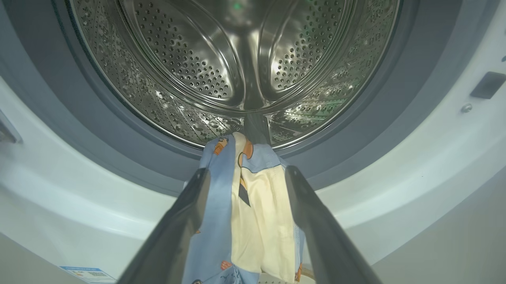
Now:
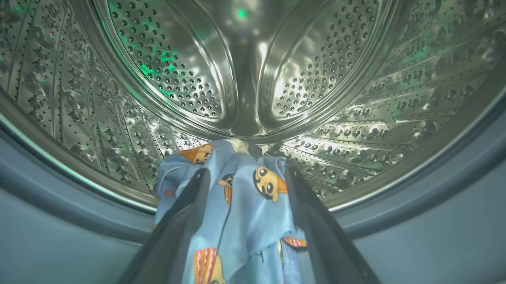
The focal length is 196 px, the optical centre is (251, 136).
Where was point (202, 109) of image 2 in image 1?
[215, 91]
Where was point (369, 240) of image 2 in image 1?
[323, 145]
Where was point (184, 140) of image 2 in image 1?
[205, 117]
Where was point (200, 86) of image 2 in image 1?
[211, 72]
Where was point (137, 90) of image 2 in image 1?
[165, 82]
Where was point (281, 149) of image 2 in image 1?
[283, 115]
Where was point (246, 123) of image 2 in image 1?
[252, 99]
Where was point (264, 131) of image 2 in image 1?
[268, 104]
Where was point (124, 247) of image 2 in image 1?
[183, 157]
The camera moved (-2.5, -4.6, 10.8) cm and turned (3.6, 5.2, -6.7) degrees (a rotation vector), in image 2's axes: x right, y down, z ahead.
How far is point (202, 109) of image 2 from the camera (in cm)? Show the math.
Same point in image 1: (215, 91)
Lens distortion: small
Without the rotation = (215, 91) rotated by (-3.6, -5.2, 6.7) degrees = (202, 98)
Parallax in y = 98 − 109 = -11 px
Pixels from centre = 98 − 136 = -38 px
Depth = (focal length × move down − pixels from centre × move ahead) ÷ parallax = (196 × (-4.6) − (-38) × 10.8) ÷ (-11) = (-901.6 − (-410.4)) ÷ (-11) = -491.2 ÷ (-11) = 44.7 cm
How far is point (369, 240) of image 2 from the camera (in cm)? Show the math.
Same point in image 1: (323, 145)
Lens distortion: small
Without the rotation = (323, 145) rotated by (-3.6, -5.2, 6.7) degrees = (302, 164)
Parallax in y = 164 − 240 = -76 px
Pixels from centre = 164 − 136 = 28 px
Depth = (focal length × move down − pixels from centre × move ahead) ÷ parallax = (196 × (-4.6) − 28 × 10.8) ÷ (-76) = (-901.6 − 302.4) ÷ (-76) = -1204 ÷ (-76) = 15.8 cm
